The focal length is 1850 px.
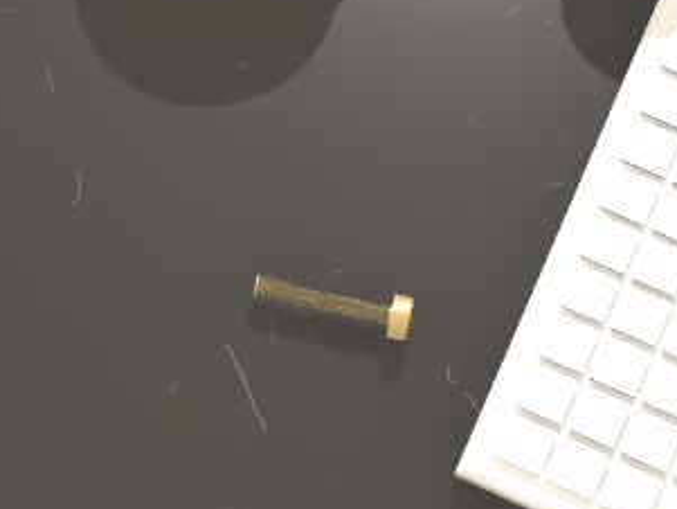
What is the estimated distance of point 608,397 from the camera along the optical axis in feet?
2.08

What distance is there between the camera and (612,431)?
2.075 ft

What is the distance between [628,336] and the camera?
64.2cm

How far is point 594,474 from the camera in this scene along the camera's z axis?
629 mm

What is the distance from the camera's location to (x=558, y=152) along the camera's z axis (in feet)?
2.20
